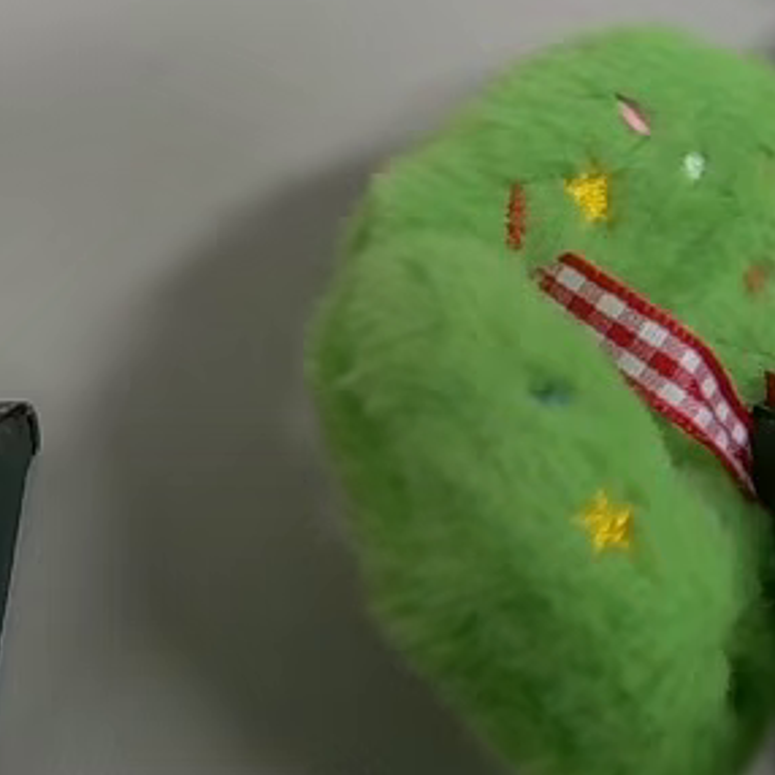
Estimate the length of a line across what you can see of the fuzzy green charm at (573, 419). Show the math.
Actual size ≈ 4.1 cm
Endpoints: (308, 366), (749, 455)
Apparent size = √((749 − 308)² + (455 − 366)²) = 450 px
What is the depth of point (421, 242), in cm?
9.1
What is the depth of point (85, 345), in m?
0.112
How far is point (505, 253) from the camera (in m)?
0.095
